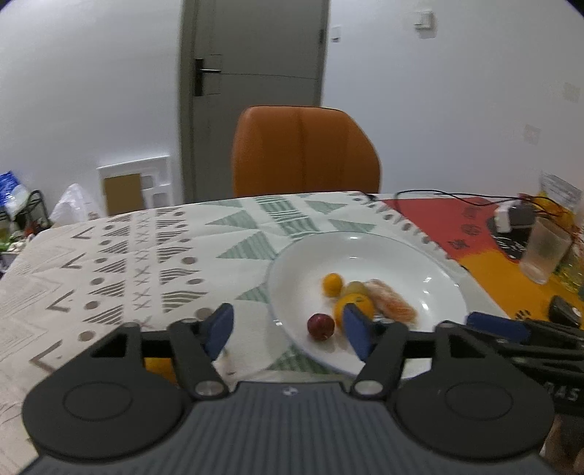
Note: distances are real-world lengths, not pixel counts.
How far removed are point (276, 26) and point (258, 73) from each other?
339 mm

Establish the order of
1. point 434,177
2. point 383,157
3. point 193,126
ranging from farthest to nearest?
point 193,126 > point 383,157 > point 434,177

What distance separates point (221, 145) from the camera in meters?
1.522

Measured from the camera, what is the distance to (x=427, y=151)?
3.046 ft

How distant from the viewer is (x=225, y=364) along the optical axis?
207 mm

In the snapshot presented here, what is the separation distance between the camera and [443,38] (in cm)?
66.4

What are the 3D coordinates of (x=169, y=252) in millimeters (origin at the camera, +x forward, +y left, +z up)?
(328, 155, -10)

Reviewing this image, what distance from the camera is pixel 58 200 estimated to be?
1238 millimetres

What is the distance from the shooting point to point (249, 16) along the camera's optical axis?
1144 mm

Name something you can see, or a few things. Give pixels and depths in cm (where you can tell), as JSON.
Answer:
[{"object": "small red fruit", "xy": [320, 326], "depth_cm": 22.1}, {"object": "charger", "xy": [511, 216], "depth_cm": 45.3}, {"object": "orange chair", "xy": [305, 154], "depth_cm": 77.1}, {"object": "white plate", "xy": [369, 252], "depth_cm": 32.0}, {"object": "glass", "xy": [544, 252]}]

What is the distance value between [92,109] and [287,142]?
1.273 meters

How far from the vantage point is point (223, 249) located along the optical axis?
1.124ft

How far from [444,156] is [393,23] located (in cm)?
67.2

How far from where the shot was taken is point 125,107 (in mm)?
1185

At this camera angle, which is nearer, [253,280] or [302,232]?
[253,280]

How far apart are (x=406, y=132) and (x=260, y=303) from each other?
1060 millimetres

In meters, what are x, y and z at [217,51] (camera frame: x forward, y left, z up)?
(1.212, 0.406, 1.086)
